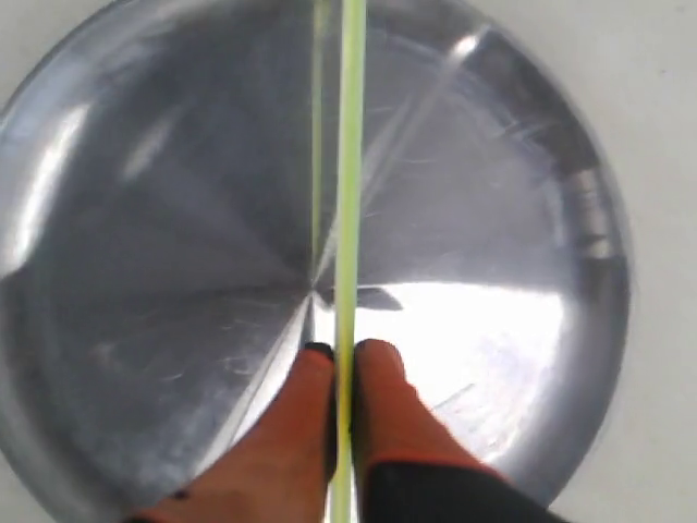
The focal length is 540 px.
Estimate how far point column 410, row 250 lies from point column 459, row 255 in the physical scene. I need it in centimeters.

Straight line: 2.1 centimeters.

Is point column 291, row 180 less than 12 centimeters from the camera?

no

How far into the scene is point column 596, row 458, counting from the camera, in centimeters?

Point column 596, row 458 sits about 23.5 centimeters away.

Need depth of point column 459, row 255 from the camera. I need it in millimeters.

Estimated at 224 millimeters.

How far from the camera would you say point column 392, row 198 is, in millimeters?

Maybe 221 millimeters.

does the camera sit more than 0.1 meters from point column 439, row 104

yes

